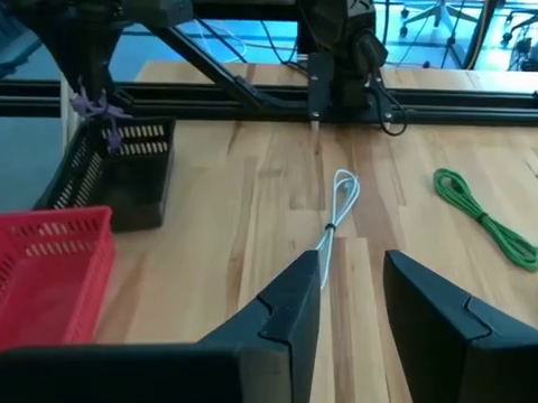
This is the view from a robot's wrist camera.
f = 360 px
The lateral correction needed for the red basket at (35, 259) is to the left.
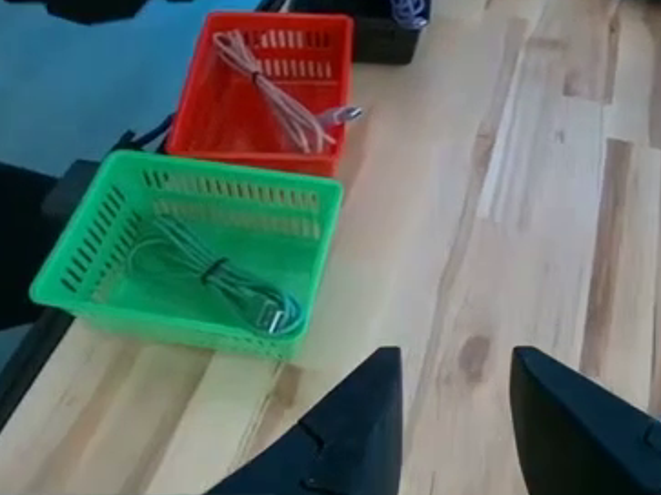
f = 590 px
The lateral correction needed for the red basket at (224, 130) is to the left.
